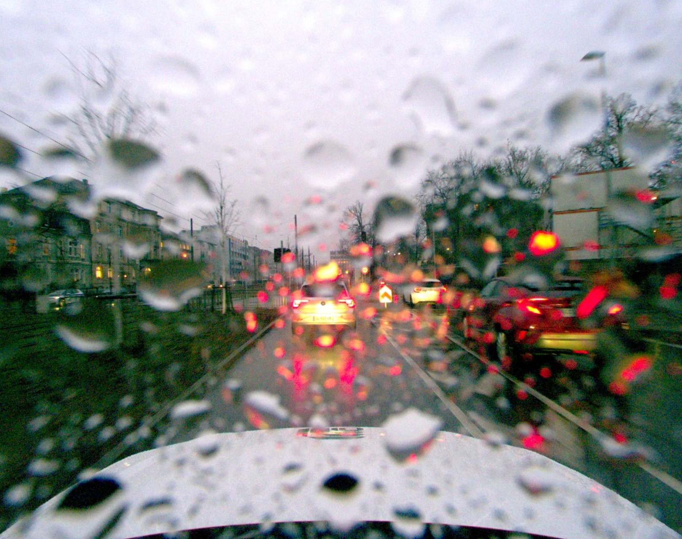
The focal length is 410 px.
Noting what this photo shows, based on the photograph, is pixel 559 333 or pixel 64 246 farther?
pixel 64 246

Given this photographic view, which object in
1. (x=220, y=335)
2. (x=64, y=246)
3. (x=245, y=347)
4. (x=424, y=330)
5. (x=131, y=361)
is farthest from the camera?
(x=64, y=246)

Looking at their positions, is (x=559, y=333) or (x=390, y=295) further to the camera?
(x=390, y=295)

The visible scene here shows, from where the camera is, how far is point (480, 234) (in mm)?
50712

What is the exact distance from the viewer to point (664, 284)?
22.4 m

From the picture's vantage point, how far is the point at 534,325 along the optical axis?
619 cm

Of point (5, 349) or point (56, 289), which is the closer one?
point (5, 349)

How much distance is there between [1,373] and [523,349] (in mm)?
8771

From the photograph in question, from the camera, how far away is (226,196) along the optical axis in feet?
55.0

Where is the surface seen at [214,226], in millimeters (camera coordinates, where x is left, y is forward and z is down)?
(5162, 16347, -1718)

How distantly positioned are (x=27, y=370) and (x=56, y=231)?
58.7 meters

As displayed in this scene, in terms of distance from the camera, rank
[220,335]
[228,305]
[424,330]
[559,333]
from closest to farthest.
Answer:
[559,333], [220,335], [228,305], [424,330]

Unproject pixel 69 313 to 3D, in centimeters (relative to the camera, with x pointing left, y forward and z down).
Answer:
(1555, 2271, 247)

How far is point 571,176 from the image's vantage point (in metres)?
32.0

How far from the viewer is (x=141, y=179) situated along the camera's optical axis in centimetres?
808

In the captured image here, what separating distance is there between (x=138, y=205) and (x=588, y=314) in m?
8.10

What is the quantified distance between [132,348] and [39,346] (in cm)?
467

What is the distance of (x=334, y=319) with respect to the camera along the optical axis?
998 centimetres

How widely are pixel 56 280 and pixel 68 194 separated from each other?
16056mm

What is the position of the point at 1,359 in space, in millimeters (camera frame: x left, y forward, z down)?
(7206, 8341, 1879)

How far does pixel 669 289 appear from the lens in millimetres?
21818

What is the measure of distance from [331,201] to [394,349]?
1650cm

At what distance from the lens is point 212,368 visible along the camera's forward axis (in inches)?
246
